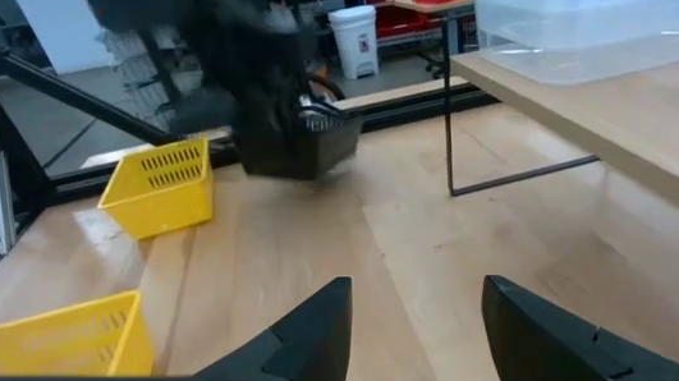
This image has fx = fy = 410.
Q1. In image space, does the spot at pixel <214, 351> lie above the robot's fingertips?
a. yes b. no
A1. b.

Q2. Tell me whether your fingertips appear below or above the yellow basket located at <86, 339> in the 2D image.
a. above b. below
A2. a.

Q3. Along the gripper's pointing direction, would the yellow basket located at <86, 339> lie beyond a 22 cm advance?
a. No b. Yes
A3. a.

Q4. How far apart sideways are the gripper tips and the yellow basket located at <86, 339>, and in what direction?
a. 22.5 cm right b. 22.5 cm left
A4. b.

